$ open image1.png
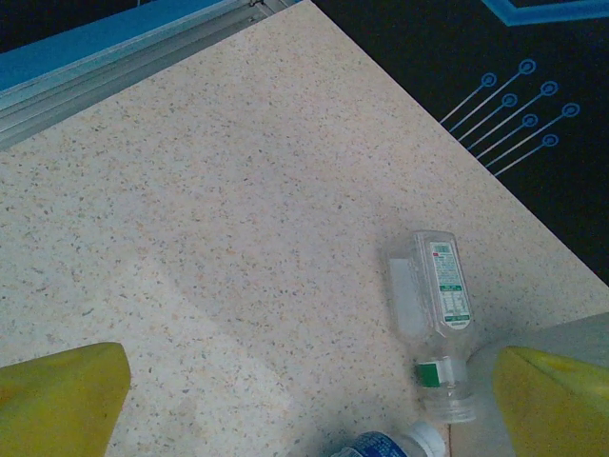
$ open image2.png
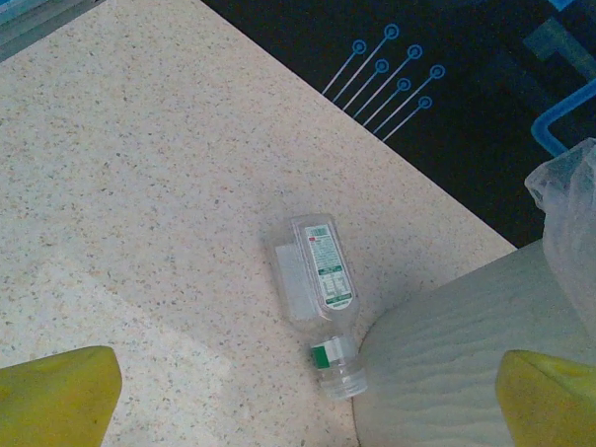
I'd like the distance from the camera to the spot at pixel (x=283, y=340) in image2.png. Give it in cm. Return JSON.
{"answer_cm": 35.5}
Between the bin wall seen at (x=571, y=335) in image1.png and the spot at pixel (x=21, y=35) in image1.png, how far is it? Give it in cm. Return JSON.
{"answer_cm": 51.4}
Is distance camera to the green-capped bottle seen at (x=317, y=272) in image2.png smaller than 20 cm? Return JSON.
{"answer": false}
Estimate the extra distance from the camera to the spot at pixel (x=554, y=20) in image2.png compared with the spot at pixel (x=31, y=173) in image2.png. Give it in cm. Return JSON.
{"answer_cm": 7.7}
